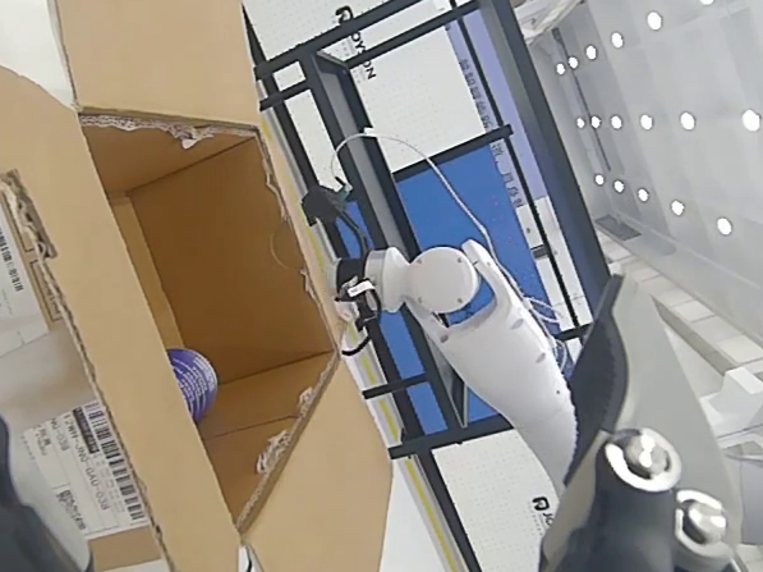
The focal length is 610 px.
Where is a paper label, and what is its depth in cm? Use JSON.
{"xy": [76, 451], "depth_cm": 31.4}
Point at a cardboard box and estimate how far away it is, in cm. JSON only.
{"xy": [156, 225], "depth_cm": 62.0}
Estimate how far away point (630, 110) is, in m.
6.115
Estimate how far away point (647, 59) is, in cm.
589.2
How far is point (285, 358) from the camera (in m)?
0.606
